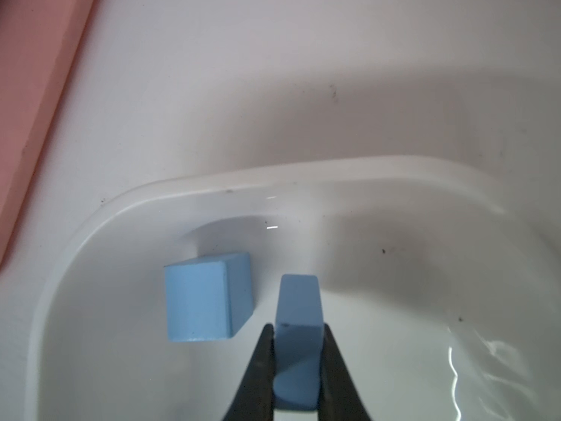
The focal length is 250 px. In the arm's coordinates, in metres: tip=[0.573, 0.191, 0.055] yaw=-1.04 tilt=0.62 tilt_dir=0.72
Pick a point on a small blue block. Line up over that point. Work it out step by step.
Small blue block: at (299, 318)
Going straight down, the gripper lands at: (297, 336)
Error right in the picture ≈ 0.002 m
Error up in the picture ≈ 0.010 m
Picture right, in the arm's axes = (cos(yaw), sin(yaw)) = (cos(-1.04), sin(-1.04)) = (0.506, -0.862)
Picture up, in the arm's axes = (-sin(yaw), cos(yaw)) = (0.862, 0.506)
Move = error right · picture right + error up · picture up = 0.002 · (0.506, -0.862) + 0.010 · (0.862, 0.506) = (0.010, 0.003) m
New position = tip + move = (0.573, 0.191) + (0.010, 0.003) = (0.583, 0.194) m
Distance to move = √(0.010² + 0.003²) = 0.010 m
Lined up before moving (within 0.02 m)? 0.010 < 0.02, so yes
